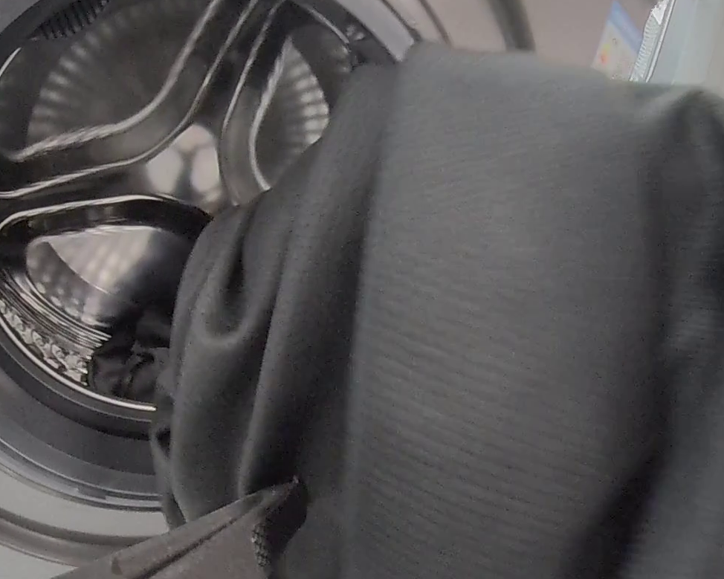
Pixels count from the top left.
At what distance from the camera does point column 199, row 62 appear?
Point column 199, row 62 sits about 37.6 centimeters away.
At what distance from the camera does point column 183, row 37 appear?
Point column 183, row 37 sits about 36.4 centimeters away.
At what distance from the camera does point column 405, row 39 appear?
Point column 405, row 39 sits about 17.7 centimeters away.
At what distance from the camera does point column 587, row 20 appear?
Point column 587, row 20 sits about 20.4 centimeters away.
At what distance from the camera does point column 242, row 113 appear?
Point column 242, row 113 sits about 41.5 centimeters away.
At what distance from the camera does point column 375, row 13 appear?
Point column 375, row 13 sits about 16.5 centimeters away.
